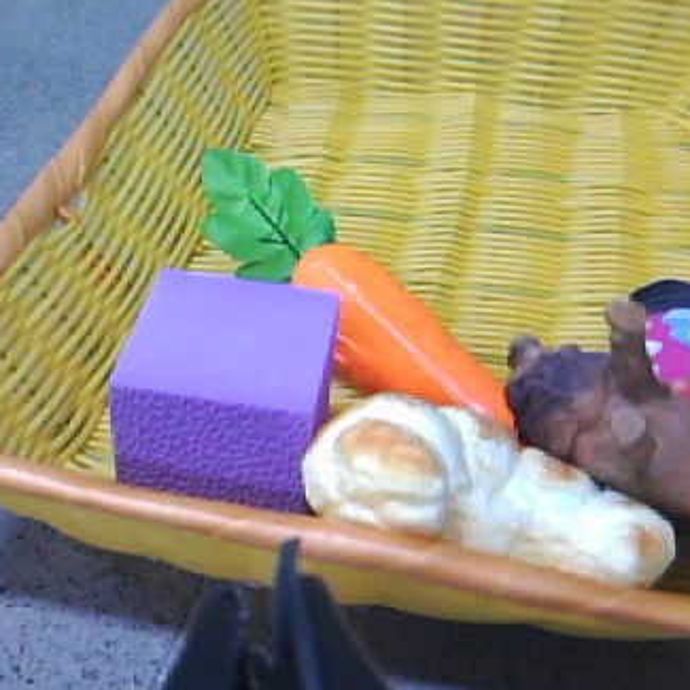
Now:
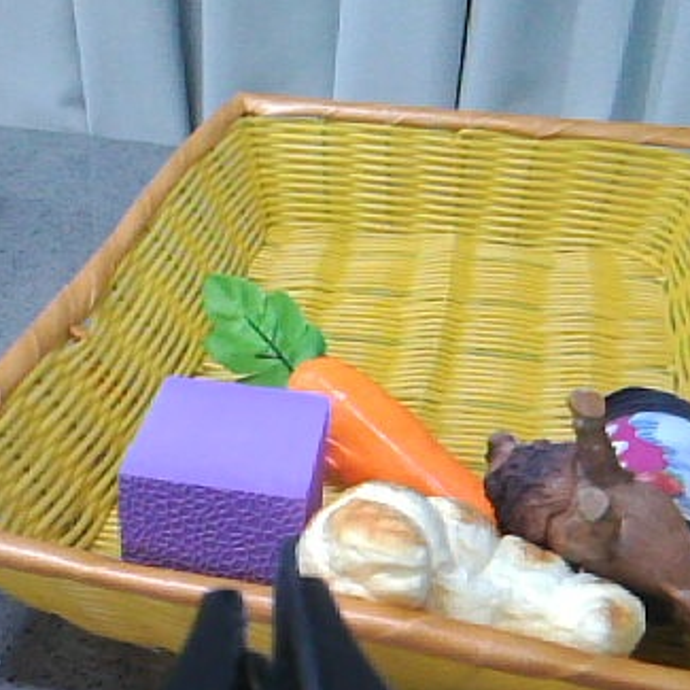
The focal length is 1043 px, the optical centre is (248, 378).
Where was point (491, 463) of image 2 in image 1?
[513, 368]
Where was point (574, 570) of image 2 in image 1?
[599, 488]
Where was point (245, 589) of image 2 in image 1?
[246, 519]
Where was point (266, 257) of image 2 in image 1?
[270, 120]
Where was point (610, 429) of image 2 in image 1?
[646, 335]
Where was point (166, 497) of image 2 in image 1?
[162, 408]
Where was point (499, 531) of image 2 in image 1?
[520, 444]
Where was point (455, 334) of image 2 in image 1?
[473, 209]
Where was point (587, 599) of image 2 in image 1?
[613, 524]
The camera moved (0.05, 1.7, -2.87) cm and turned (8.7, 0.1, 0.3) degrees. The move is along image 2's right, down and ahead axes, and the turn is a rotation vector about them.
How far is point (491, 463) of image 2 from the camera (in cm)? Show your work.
In image 1: (513, 368)
Lens distortion: small
With the camera's turn undone = (513, 368) rotated by (-8.7, -0.1, -0.3) degrees = (514, 526)
Parallax in y = 526 - 463 = 63 px
Pixels from centre = 526 - 378 = 148 px
Depth = (focal length · move down - pixels from centre · move ahead) / parallax = (1043 · 1.7 - 148 · (-2.87)) / 63 = (1773.1 - (-424.76)) / 63 = 2197.86 / 63 = 34.9 cm
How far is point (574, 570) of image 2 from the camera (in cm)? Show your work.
In image 1: (599, 488)
Lens distortion: small
With the camera's turn undone = (599, 488) rotated by (-8.7, -0.1, -0.3) degrees = (608, 650)
Parallax in y = 650 - 570 = 80 px
Pixels from centre = 650 - 378 = 272 px
Depth = (focal length · move down - pixels from centre · move ahead) / parallax = (1043 · 1.7 - 272 · (-2.87)) / 80 = (1773.1 - (-780.64)) / 80 = 2553.74 / 80 = 31.9 cm
